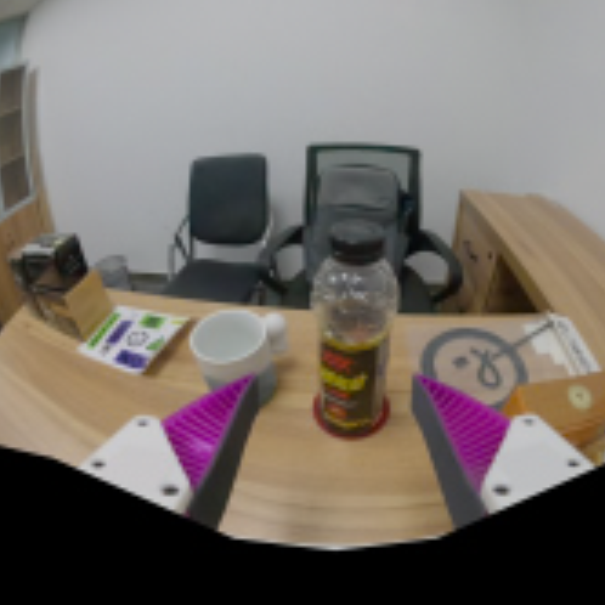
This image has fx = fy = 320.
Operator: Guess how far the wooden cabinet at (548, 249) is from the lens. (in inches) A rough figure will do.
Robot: It's roughly 25 inches from the lens.
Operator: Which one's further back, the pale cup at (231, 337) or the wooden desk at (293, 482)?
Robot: The pale cup, I'd say.
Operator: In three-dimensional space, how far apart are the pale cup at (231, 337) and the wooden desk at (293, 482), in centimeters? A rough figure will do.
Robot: About 19 centimeters, straight-line.
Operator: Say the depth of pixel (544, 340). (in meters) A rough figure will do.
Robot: Roughly 0.40 meters.
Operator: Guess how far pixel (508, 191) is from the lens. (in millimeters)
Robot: The camera is 1305 millimeters from pixel (508, 191).
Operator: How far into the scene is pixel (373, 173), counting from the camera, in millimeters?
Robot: Around 957 millimeters.
